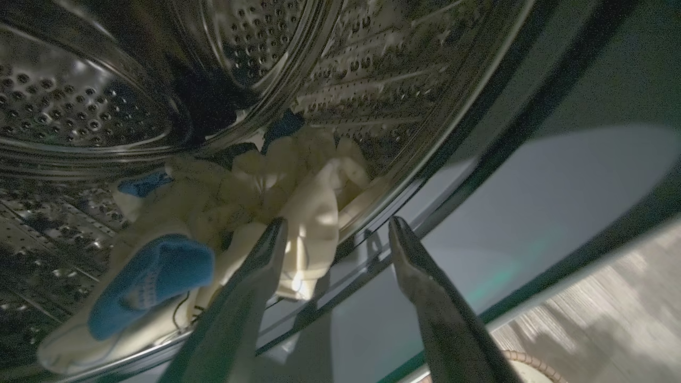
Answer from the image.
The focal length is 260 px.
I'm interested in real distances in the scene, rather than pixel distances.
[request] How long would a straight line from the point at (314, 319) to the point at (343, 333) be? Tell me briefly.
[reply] approx 21 millimeters
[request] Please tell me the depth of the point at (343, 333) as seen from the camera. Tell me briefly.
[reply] Close to 167 millimeters.
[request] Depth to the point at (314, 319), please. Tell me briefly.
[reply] Approximately 173 millimeters.
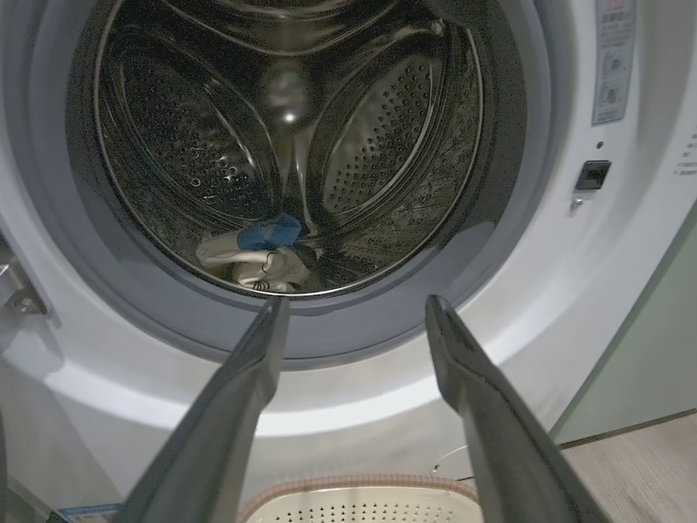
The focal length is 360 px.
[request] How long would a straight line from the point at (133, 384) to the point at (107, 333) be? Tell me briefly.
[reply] approx 61 millimeters
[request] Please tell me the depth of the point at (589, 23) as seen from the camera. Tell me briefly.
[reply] Close to 188 millimeters.
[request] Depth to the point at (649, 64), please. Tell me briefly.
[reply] Approximately 204 millimeters.
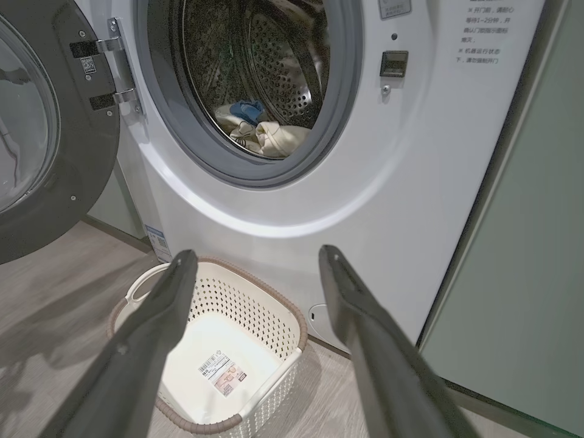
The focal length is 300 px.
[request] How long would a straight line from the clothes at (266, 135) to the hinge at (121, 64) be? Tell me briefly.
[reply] approx 251 millimeters
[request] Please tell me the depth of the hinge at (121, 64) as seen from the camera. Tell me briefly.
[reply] Close to 430 millimeters.
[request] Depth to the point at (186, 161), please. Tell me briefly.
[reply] Approximately 503 millimeters.
